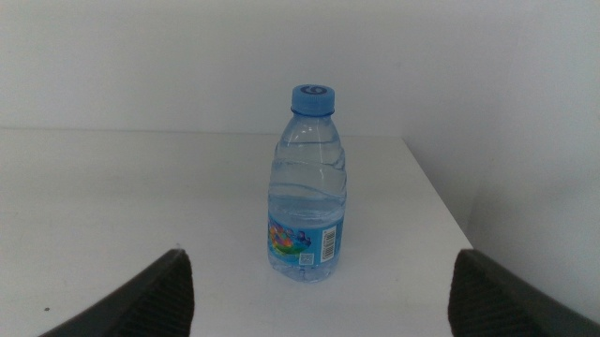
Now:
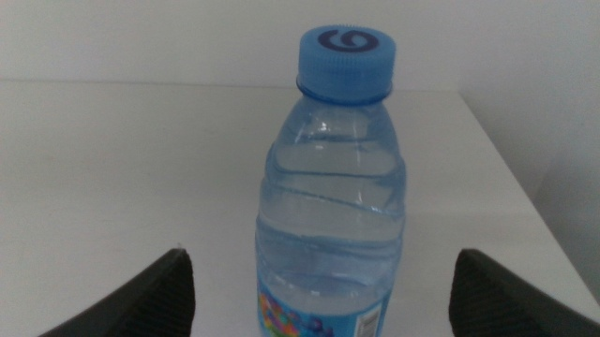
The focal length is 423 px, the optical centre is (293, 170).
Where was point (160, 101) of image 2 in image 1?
[186, 142]
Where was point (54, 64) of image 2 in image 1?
[108, 116]
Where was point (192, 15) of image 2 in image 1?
[212, 82]
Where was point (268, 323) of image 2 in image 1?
[275, 244]
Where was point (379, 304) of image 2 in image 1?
[334, 226]
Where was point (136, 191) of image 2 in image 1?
[178, 194]
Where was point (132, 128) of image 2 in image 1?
[169, 158]
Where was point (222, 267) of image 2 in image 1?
[241, 233]
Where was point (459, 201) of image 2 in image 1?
[395, 201]
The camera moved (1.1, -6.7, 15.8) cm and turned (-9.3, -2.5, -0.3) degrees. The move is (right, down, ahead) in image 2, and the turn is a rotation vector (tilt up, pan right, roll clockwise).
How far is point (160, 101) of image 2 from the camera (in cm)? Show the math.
Same point in image 1: (186, 142)
Lens distortion: small
Without the rotation = (186, 142) rotated by (9.3, 2.5, 0.3) degrees = (203, 72)
Shift in x = 203 - 160 = 43 px
Pixels from centre = 203 - 293 = -90 px
Depth = (focal length × move right - pixels from centre × move ahead) / shift = (423 × 1.1 - (-90) × 15.8) / 43 = (465.3 - (-1422)) / 43 = 1887.3 / 43 = 43.9 cm
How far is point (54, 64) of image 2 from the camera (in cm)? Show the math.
Same point in image 1: (108, 116)
Lens distortion: small
Without the rotation = (108, 116) rotated by (9.3, 2.5, 0.3) degrees = (124, 45)
Shift in x = 124 - 54 = 70 px
Pixels from centre = 124 - 293 = -169 px
Depth = (focal length × move right - pixels from centre × move ahead) / shift = (423 × 1.1 - (-169) × 15.8) / 70 = (465.3 - (-2670.2)) / 70 = 3135.5 / 70 = 44.8 cm
